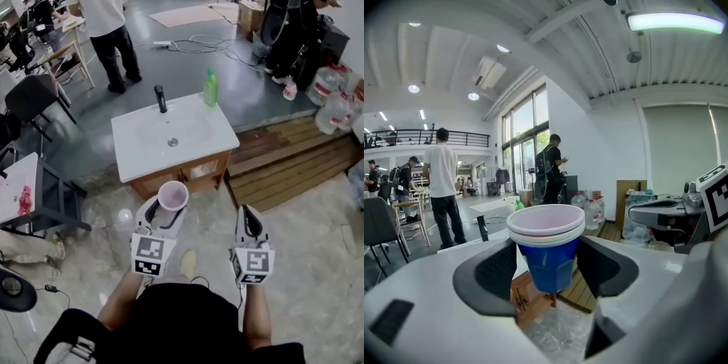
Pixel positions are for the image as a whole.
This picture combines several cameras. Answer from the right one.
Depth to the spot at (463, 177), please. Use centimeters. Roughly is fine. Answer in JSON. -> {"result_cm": 533}
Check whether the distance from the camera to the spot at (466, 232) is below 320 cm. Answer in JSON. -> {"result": true}
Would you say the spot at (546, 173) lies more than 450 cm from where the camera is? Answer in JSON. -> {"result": false}
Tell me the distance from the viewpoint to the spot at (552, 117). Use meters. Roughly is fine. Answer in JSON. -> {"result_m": 2.89}
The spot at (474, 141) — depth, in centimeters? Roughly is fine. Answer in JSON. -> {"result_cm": 522}
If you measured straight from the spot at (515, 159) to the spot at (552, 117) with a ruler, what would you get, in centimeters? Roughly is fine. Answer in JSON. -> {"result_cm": 262}
